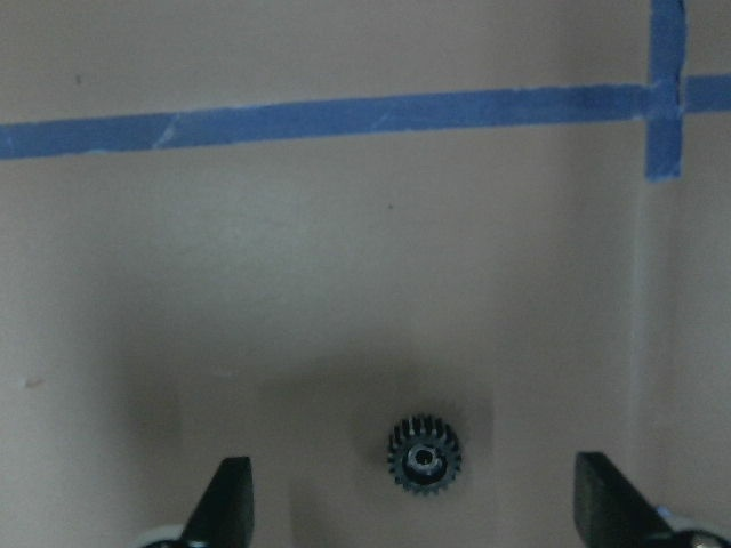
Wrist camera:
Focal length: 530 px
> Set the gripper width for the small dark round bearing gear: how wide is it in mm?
22
